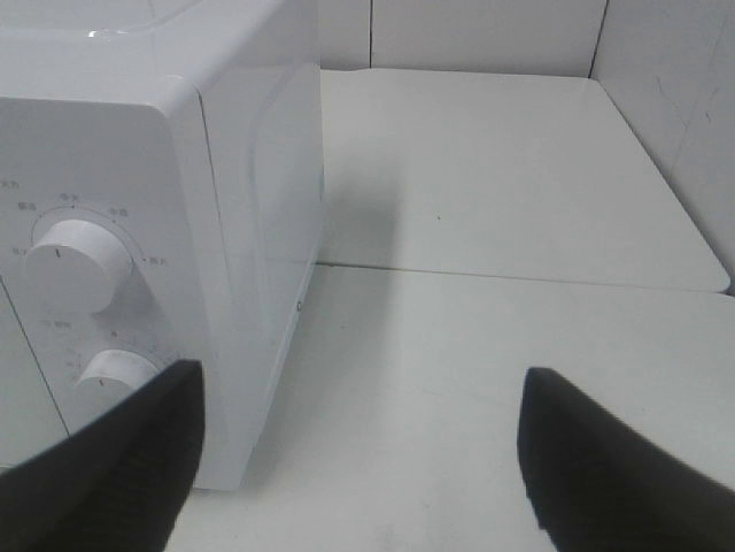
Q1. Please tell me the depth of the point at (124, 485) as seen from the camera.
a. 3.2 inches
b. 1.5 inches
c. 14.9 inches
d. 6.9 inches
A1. a. 3.2 inches

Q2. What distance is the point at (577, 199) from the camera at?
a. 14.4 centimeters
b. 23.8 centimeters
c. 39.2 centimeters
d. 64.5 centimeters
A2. d. 64.5 centimeters

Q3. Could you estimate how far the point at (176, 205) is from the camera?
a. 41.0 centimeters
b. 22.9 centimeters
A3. b. 22.9 centimeters

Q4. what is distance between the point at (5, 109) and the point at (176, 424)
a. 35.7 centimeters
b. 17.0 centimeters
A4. b. 17.0 centimeters

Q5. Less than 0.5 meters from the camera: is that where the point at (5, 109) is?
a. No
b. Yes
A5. b. Yes

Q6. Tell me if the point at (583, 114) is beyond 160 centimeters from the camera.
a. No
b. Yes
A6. a. No

